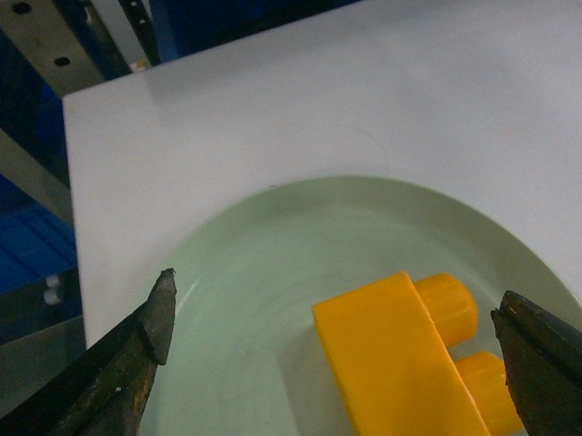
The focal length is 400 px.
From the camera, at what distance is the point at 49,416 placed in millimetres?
62

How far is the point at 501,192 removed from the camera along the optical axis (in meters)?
0.190

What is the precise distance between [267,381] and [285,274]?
0.150ft

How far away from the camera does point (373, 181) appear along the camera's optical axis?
0.175 metres

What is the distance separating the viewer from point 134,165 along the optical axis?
21.8 cm

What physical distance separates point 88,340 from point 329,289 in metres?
0.111

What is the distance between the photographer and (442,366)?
121 mm

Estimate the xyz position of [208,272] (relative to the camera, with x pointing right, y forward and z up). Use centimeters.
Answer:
(-3.7, 17.6, -2.5)

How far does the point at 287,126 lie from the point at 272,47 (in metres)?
0.068

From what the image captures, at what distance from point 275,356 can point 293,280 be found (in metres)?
0.033

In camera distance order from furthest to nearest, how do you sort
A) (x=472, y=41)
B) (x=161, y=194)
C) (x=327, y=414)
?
(x=472, y=41) → (x=161, y=194) → (x=327, y=414)

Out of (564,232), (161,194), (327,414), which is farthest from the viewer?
(161,194)

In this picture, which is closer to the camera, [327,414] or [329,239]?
[327,414]

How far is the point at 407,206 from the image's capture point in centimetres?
17.6

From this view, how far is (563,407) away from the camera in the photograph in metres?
0.077

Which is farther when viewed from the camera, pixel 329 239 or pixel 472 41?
pixel 472 41

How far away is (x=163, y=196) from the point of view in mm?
207

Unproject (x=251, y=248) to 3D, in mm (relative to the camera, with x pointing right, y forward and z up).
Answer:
(-18, 182, -14)

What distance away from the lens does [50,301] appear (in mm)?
684

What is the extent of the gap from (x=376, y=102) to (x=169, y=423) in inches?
7.46

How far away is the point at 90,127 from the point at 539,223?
249mm

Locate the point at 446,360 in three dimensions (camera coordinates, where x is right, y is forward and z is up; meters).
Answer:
(0.049, 0.122, -0.045)
